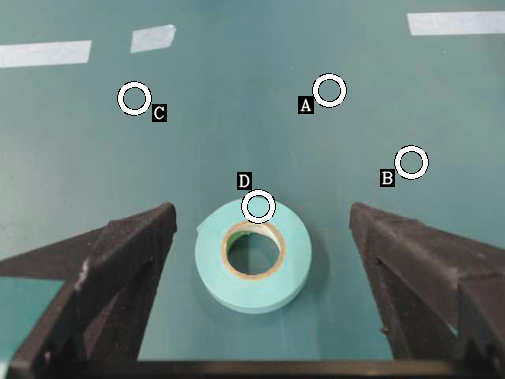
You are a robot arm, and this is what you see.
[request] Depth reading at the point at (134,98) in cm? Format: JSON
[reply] {"estimate_cm": 29.3}
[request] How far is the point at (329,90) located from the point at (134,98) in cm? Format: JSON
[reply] {"estimate_cm": 11.1}
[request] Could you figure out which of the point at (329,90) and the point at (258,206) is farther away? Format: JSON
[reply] {"estimate": "point at (329,90)"}
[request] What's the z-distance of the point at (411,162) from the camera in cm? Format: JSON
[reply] {"estimate_cm": 26.2}
